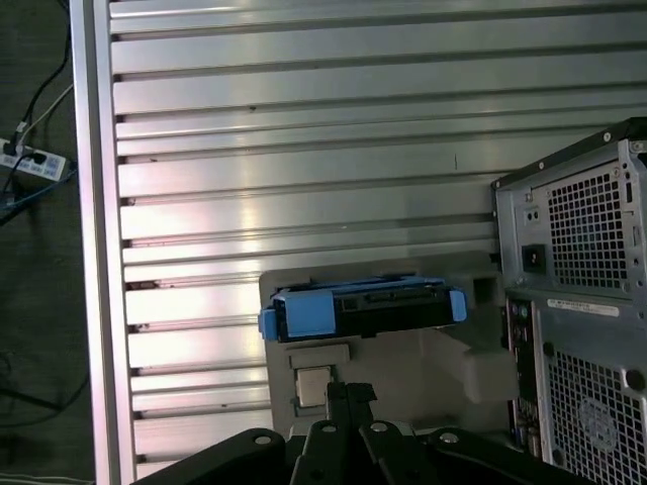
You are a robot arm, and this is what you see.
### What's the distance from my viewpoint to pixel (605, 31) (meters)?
0.397

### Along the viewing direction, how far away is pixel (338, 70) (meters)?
0.389

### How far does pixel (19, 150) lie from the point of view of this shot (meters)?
1.178

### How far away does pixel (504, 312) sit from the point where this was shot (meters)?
0.373

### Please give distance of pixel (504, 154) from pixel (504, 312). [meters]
0.153

